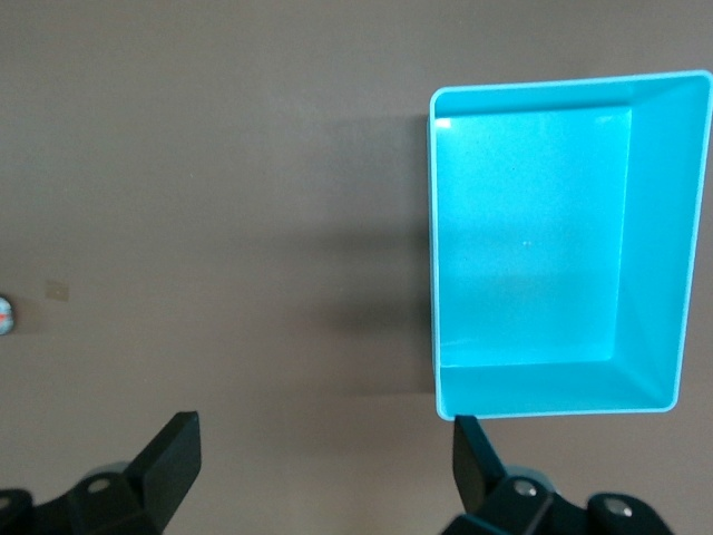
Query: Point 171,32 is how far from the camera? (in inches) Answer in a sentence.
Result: The distance from the camera to point 171,32 is 18.1in.
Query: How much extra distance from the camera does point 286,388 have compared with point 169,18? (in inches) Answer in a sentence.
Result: The depth offset of point 286,388 relative to point 169,18 is 3.4in.
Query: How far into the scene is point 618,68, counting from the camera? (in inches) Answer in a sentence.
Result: Seen from the camera, point 618,68 lies at a depth of 17.8in.
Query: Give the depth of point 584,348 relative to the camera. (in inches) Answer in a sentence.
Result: The distance between the lens and point 584,348 is 20.4in.
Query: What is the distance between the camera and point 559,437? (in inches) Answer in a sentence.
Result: The depth of point 559,437 is 21.5in.
